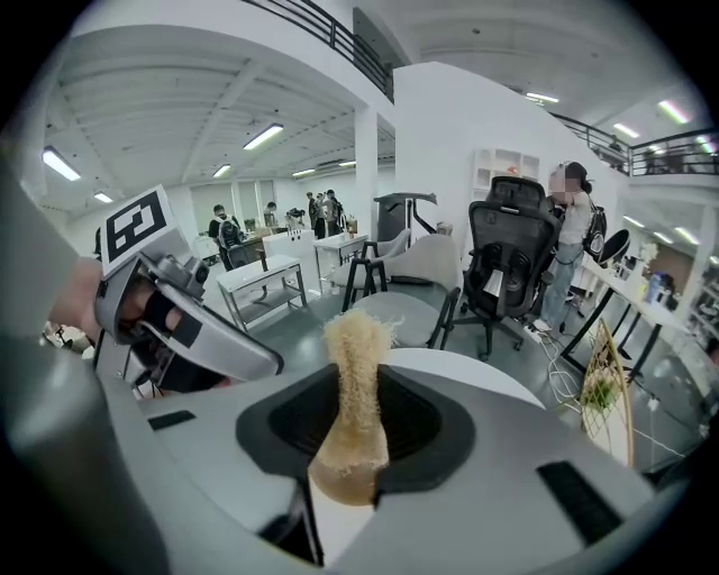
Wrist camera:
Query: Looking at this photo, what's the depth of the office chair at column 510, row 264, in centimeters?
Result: 79.5 cm
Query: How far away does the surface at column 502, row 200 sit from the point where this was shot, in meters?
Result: 0.669 m
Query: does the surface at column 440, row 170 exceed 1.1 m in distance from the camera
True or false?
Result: True
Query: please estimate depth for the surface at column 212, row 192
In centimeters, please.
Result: 413.3 cm
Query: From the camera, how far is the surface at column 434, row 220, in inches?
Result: 69.3 in
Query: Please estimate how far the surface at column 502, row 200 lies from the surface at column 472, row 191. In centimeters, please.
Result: 195.8 cm
